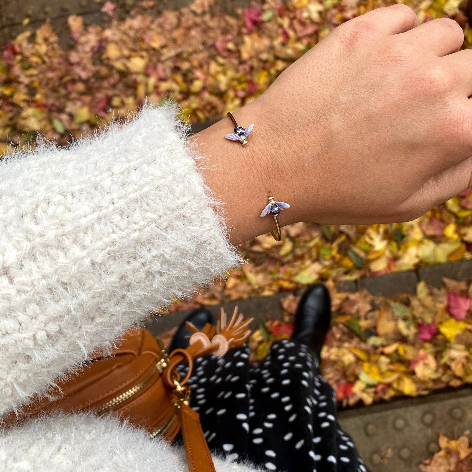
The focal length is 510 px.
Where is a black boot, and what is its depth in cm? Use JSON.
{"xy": [313, 317], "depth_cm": 112.1}
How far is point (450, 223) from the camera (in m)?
1.172
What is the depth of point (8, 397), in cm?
53.0
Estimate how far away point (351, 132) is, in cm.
63.0
